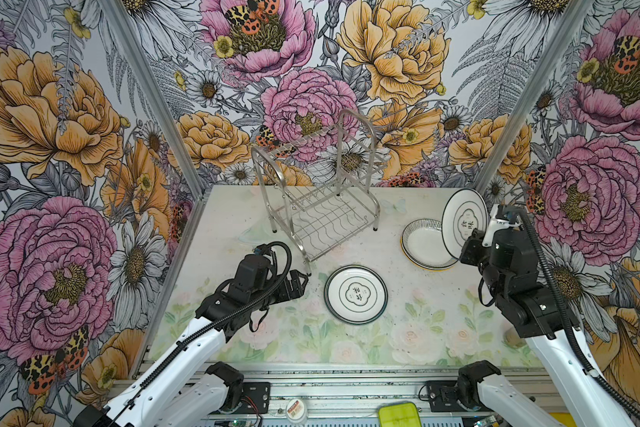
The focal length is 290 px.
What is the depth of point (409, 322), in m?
0.887
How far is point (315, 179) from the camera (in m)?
1.239
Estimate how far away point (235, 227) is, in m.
1.124
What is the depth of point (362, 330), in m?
0.869
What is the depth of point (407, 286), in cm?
96.3
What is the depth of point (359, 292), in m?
0.917
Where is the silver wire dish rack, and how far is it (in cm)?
(324, 201), 76.6 cm
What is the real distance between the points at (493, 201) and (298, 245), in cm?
82.7
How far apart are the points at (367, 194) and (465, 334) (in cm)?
52.6
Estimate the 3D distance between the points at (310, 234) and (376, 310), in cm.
33.8
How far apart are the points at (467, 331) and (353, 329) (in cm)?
33.7
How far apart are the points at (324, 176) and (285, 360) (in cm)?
69.4
